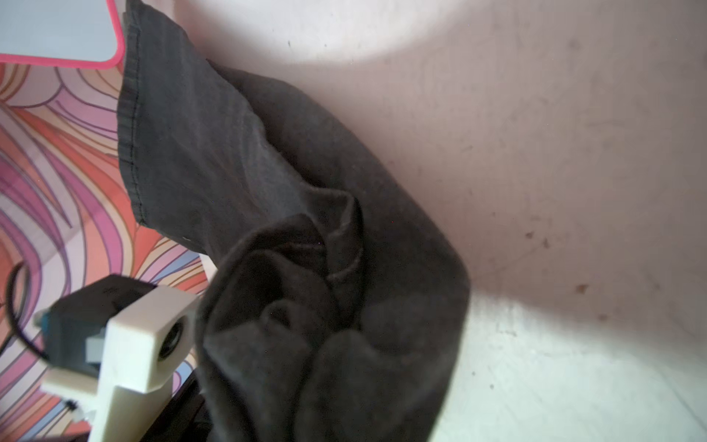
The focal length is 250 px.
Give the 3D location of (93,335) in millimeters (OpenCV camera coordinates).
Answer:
(-103, 43, 100)

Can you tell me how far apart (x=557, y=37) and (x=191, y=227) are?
272 millimetres

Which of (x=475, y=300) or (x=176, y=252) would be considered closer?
(x=475, y=300)

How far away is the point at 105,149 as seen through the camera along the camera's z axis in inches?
18.77

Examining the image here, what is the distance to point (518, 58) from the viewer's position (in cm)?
7.1

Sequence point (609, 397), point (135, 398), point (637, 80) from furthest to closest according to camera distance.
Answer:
point (135, 398), point (609, 397), point (637, 80)

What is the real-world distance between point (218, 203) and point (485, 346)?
200 mm

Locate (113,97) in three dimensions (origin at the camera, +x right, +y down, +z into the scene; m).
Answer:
(-0.455, -0.225, 0.484)

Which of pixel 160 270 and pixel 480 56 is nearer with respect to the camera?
pixel 480 56

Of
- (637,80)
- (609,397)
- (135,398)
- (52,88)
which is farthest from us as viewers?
(52,88)

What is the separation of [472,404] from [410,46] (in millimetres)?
148

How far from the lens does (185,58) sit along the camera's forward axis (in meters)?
0.160

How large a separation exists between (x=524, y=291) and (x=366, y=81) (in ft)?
0.319

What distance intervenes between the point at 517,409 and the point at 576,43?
0.122 metres

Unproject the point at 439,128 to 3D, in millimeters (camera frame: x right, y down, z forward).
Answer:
(34, -32, 91)

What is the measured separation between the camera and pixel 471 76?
0.262ft

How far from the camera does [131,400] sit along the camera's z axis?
4.51 inches

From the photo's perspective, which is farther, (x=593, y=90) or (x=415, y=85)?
(x=415, y=85)

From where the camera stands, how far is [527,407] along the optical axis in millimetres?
99

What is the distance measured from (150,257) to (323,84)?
0.599 metres

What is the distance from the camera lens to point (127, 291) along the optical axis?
11.6 cm

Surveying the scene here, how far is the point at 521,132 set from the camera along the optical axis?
0.075 meters

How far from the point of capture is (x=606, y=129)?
0.063 meters
